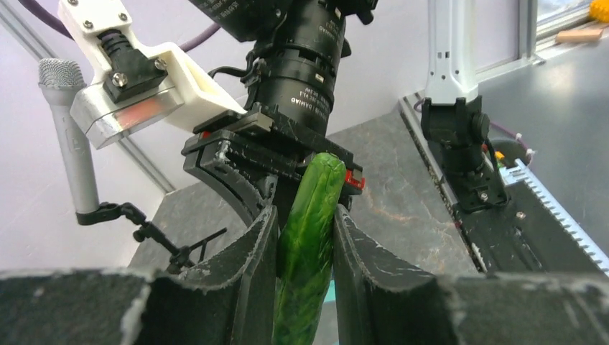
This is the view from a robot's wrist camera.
distance camera to the point at (518, 117): 57.8 centimeters
closer one (the point at (518, 27), the point at (132, 175)): the point at (518, 27)
measured depth of the point at (349, 230): 10.7 centimeters
